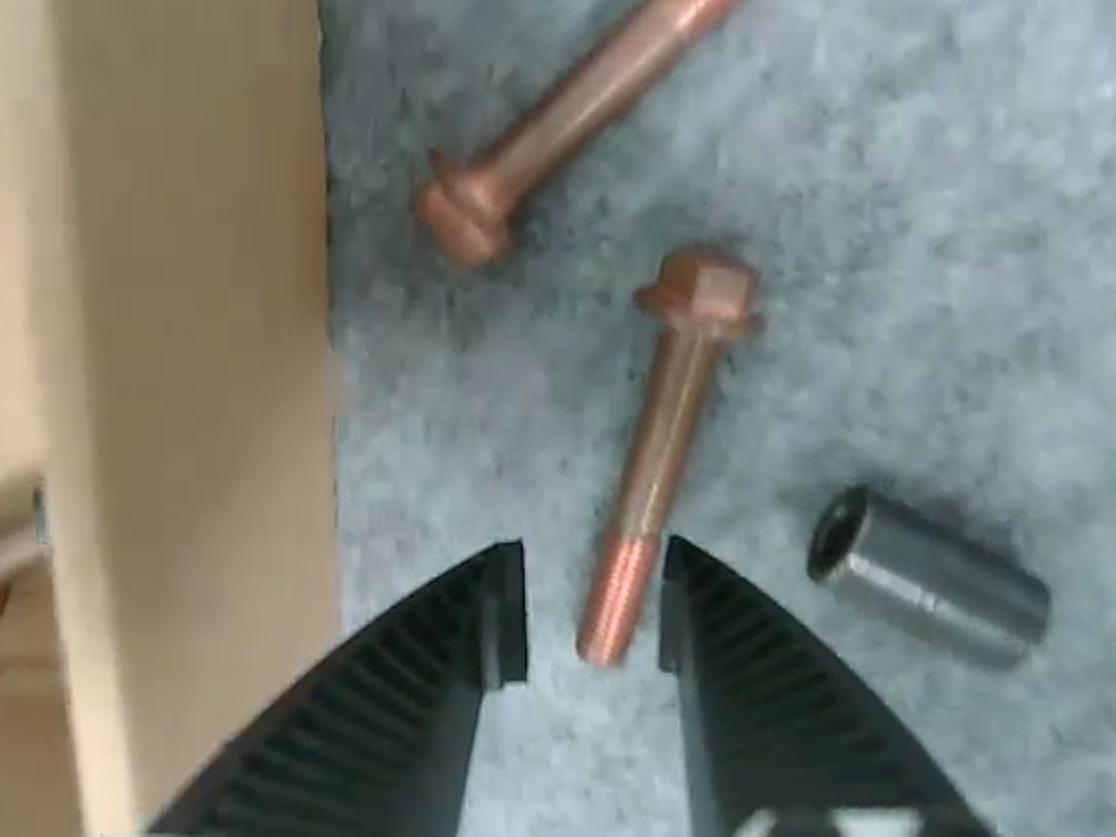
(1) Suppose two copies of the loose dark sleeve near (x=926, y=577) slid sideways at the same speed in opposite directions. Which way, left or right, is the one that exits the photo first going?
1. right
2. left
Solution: 1
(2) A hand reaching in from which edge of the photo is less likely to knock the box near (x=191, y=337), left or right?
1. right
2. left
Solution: 1
